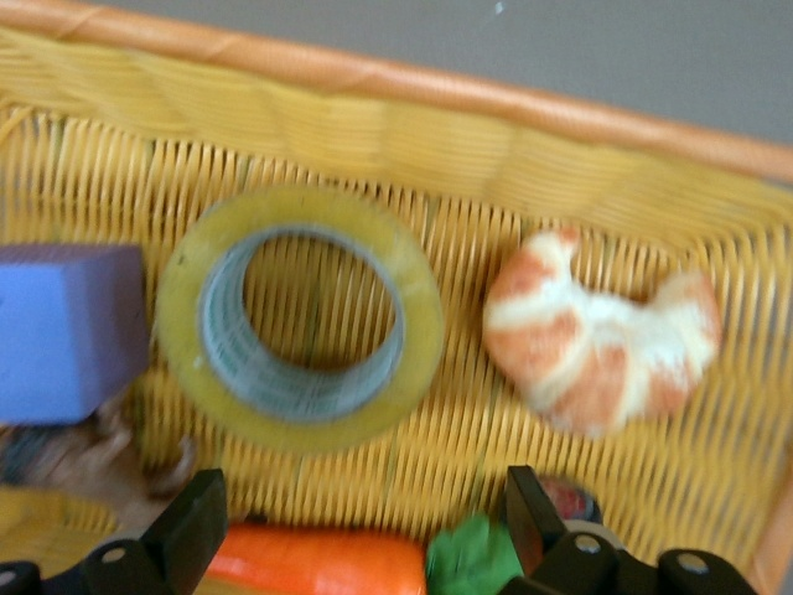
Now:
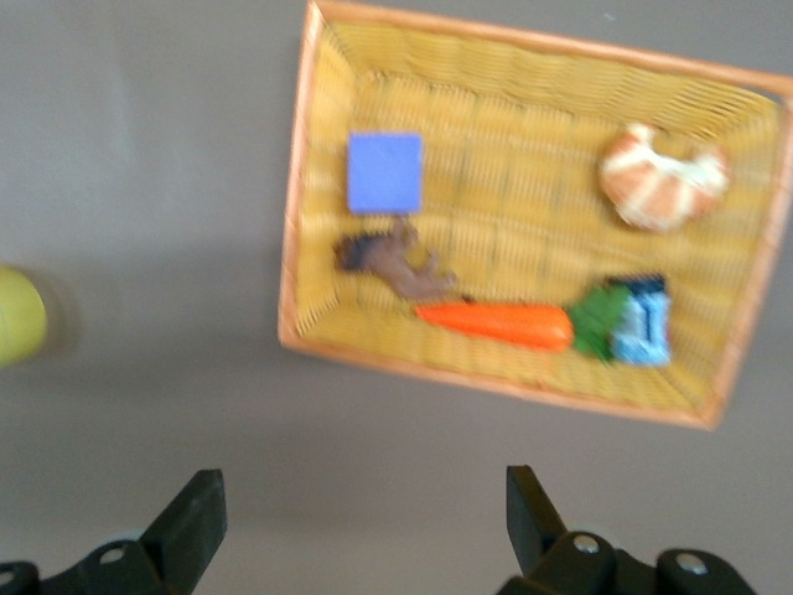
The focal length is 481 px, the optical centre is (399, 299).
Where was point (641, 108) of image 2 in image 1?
[558, 199]
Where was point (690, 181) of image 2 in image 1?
[647, 357]
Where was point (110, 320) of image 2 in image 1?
out of view
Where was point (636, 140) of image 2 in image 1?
[544, 272]
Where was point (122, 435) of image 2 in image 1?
out of view
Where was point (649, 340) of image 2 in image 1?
out of view
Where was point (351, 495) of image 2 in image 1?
out of view
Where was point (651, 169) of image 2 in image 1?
[571, 330]
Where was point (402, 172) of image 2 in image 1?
[35, 344]
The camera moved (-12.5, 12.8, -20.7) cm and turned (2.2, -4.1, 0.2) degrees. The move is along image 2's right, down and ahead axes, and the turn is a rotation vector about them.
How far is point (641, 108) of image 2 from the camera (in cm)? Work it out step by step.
Same point in image 1: (558, 199)
Lens distortion: small
Corrected for the turn = (558, 199) rotated by (-2.2, 4.1, -0.2) degrees = (596, 215)
Disparity in y = 215 - 108 = 107 px
Pixels from centre = 215 - 299 = -84 px
Depth = (focal length * move down - pixels from centre * move ahead) / disparity = (481 * 12.8 - (-84) * (-20.7)) / 107 = (6156.8 - 1738.8) / 107 = 4418 / 107 = 41.3 cm
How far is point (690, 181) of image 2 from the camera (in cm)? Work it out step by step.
Same point in image 1: (647, 357)
Lens distortion: small
Corrected for the turn = (647, 357) rotated by (-2.2, 4.1, -0.2) degrees = (694, 378)
Disparity in y = 378 - 181 = 197 px
Pixels from centre = 378 - 299 = 79 px
Depth = (focal length * move down - pixels from centre * move ahead) / disparity = (481 * 12.8 - 79 * (-20.7)) / 197 = (6156.8 - (-1635.3)) / 197 = 7792.1 / 197 = 39.6 cm
